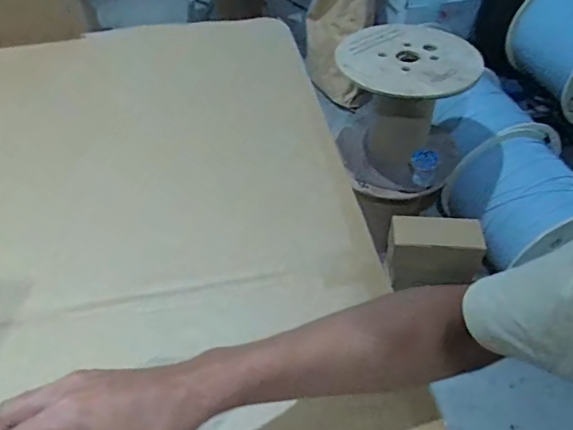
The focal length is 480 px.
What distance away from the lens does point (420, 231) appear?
1.147 metres

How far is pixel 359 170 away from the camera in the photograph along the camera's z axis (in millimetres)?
1278

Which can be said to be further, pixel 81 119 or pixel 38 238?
pixel 81 119

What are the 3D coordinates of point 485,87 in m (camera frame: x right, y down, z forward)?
(0.614, -0.391, 1.485)

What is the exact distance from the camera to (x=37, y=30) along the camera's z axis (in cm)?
99.8

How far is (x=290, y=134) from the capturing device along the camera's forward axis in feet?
2.413

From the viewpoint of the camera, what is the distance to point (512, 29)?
1.607 m

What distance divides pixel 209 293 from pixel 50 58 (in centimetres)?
51.7

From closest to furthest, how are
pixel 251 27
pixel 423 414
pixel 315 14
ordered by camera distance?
pixel 423 414 < pixel 251 27 < pixel 315 14

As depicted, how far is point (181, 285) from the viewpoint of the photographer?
0.520 meters

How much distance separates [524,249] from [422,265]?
0.241 meters

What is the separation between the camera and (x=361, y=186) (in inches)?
49.74

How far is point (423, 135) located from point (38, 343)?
1056 millimetres

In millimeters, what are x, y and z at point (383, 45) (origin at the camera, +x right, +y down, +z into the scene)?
(244, -423, 1206)

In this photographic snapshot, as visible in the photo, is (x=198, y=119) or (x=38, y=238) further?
(x=198, y=119)

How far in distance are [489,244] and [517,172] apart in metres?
0.234

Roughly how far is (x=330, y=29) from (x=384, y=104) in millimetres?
919

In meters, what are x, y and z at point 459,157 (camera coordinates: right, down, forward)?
(0.452, -0.151, 1.259)

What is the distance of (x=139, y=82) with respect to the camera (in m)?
0.715

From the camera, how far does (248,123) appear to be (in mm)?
720

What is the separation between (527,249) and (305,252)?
2.686 ft

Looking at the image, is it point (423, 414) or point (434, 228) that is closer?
point (423, 414)

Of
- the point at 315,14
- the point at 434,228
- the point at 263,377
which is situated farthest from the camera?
the point at 315,14
